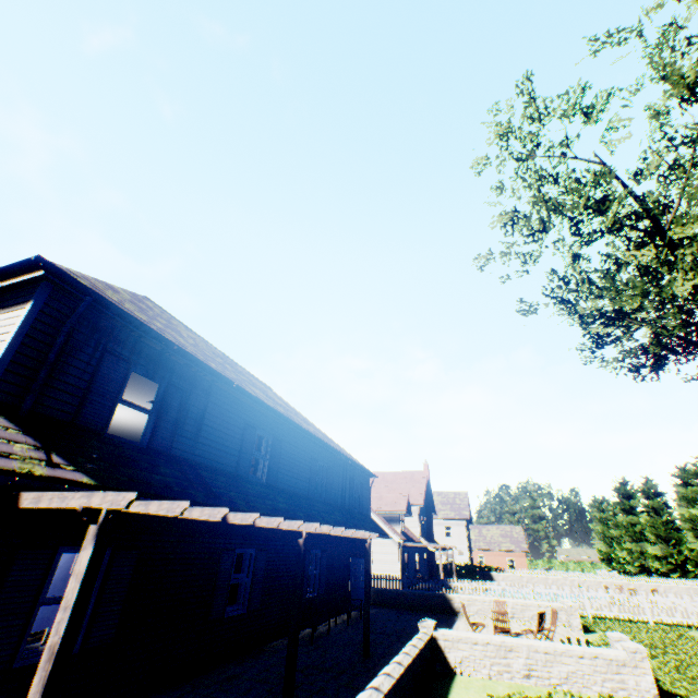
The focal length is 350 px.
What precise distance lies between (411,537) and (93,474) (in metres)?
32.3

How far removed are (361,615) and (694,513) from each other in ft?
137

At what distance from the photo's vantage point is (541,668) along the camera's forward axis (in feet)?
29.0

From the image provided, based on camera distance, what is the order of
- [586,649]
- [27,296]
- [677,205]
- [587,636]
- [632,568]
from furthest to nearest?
1. [632,568]
2. [587,636]
3. [677,205]
4. [586,649]
5. [27,296]

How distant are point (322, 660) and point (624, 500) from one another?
60.7 metres

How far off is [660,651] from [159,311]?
21802 millimetres

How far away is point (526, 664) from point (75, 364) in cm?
1271

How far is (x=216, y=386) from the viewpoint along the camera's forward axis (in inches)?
403

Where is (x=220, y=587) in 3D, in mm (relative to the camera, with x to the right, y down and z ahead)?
(-3422, 6364, 9320)

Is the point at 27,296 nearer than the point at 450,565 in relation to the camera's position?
Yes

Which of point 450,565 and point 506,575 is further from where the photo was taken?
point 450,565

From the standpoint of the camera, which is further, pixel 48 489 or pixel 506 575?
pixel 506 575

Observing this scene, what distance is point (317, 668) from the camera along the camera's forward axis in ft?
29.6

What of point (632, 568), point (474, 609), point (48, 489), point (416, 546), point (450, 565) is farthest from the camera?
point (632, 568)

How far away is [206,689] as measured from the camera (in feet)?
24.3

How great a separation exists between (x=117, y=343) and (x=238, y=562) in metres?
7.57

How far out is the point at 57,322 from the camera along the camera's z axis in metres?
6.44

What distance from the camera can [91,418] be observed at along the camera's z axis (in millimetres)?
6746

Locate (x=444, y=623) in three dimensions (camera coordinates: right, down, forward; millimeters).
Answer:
(4198, 12065, 15352)

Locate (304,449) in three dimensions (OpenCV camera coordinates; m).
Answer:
(-1.88, 4.29, 14.84)

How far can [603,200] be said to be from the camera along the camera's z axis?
560 inches

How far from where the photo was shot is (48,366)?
6.09m

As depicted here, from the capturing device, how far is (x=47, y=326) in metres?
6.28
